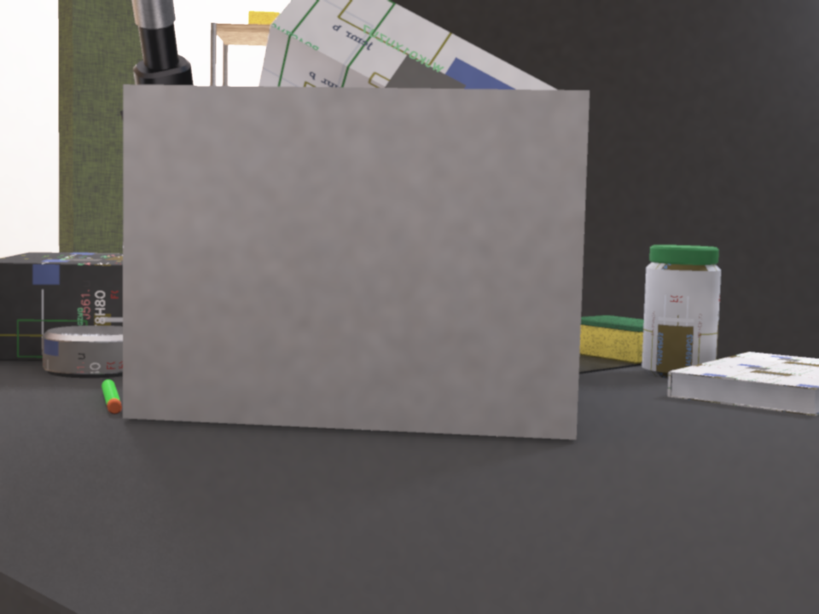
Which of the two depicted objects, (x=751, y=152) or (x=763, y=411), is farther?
(x=751, y=152)

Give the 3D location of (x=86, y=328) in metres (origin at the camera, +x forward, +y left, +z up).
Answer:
(0.990, 0.278, -0.019)

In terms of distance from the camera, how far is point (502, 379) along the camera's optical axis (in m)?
0.73

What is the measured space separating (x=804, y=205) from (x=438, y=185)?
770mm

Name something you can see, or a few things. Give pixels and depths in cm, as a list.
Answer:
- jar (681, 308): 100.6 cm
- book (752, 382): 88.1 cm

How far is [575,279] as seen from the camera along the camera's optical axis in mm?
724

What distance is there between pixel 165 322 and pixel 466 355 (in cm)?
19.9

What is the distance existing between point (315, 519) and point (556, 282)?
0.840 feet

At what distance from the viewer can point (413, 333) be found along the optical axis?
2.425 ft

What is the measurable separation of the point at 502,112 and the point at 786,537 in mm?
318

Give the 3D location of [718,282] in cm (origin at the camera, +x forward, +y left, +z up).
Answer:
(101.8, -27.4, 2.2)

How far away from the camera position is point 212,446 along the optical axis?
27.46 inches

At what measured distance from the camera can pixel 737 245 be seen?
141.8 centimetres

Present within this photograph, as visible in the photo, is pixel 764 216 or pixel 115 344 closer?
pixel 115 344

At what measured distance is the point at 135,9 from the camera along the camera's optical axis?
57.12 inches

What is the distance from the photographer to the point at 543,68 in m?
1.62

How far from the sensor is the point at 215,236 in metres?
0.75

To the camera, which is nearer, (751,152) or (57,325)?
(57,325)
